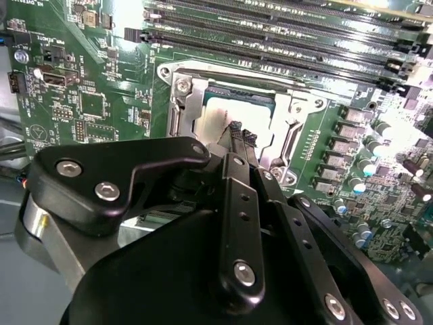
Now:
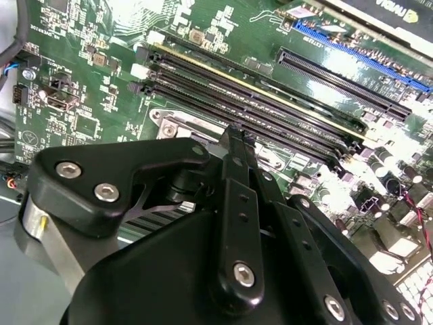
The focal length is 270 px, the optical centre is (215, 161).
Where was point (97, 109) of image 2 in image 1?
[99, 81]
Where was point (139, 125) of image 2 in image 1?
[149, 90]
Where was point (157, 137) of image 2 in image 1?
[170, 98]
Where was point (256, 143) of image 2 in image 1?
[287, 81]
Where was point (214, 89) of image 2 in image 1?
[226, 23]
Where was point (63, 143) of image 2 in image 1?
[73, 131]
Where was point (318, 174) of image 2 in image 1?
[371, 105]
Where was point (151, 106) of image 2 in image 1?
[158, 63]
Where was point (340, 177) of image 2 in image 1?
[403, 95]
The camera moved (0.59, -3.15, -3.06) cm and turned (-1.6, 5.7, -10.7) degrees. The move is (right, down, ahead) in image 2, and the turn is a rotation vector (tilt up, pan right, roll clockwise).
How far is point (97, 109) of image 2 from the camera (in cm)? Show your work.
Match in image 1: (99, 81)
Lens distortion: small
Without the rotation = (99, 81) rotated by (1.6, -5.7, 10.7) degrees = (83, 45)
Parallax in y = 45 - 109 = -64 px
Pixels from centre = 45 - 161 = -116 px
Depth = (focal length × move down - pixels from centre × move ahead) / parallax = (270 × (-3.15) - (-116) × (-3.06)) / (-64) = (-850.5 - 354.96) / (-64) = -1205.46 / (-64) = 18.8 cm
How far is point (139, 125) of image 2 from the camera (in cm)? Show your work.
Match in image 1: (149, 90)
Lens distortion: small
Without the rotation = (149, 90) rotated by (1.6, -5.7, 10.7) degrees = (135, 66)
Parallax in y = 66 - 125 = -59 px
Pixels from centre = 66 - 161 = -95 px
Depth = (focal length × move down - pixels from centre × move ahead) / parallax = (270 × (-3.15) - (-95) × (-3.06)) / (-59) = (-850.5 - 290.7) / (-59) = -1141.2 / (-59) = 19.3 cm
